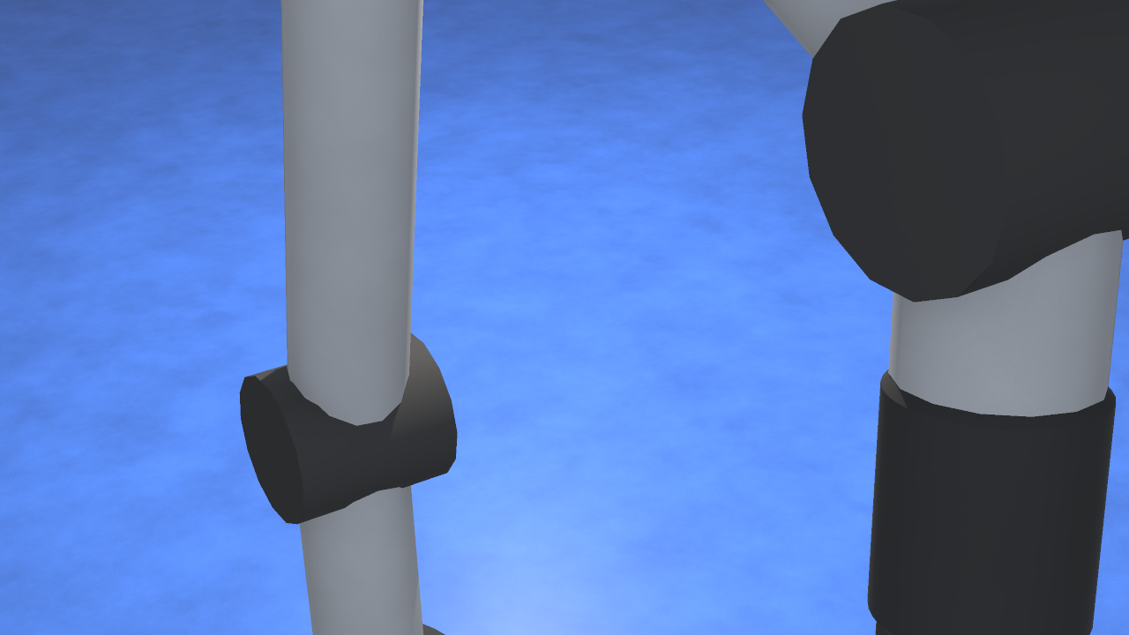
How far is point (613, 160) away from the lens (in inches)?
65.03

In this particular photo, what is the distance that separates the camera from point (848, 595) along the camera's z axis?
1.023 meters

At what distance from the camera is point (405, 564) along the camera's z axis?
0.871 metres

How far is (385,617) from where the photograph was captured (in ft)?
2.869

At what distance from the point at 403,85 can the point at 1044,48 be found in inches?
14.15

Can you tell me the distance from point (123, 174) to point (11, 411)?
1.492 feet

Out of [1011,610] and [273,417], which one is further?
[273,417]

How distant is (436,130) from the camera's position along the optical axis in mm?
1739

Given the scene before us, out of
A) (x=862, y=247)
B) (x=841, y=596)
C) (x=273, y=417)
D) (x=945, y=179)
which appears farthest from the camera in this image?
(x=841, y=596)

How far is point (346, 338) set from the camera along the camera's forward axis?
2.575 feet

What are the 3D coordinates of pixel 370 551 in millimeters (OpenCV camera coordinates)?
(-95, 115, 855)

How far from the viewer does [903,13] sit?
0.415 m

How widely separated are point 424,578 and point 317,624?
0.170 m

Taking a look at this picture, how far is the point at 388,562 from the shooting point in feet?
2.829

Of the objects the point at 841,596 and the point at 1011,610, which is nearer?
the point at 1011,610

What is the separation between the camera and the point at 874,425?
3.927ft

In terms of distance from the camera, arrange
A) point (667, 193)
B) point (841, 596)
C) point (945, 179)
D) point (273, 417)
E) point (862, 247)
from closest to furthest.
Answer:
point (945, 179) → point (862, 247) → point (273, 417) → point (841, 596) → point (667, 193)

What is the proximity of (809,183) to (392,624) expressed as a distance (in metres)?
0.820

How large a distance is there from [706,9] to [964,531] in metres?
1.677

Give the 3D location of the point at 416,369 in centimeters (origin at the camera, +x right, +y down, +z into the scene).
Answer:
(-7.1, 2.5, 83.8)

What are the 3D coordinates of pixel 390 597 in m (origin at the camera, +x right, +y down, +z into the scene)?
(-0.087, 0.140, 0.871)

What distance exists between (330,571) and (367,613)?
30 millimetres
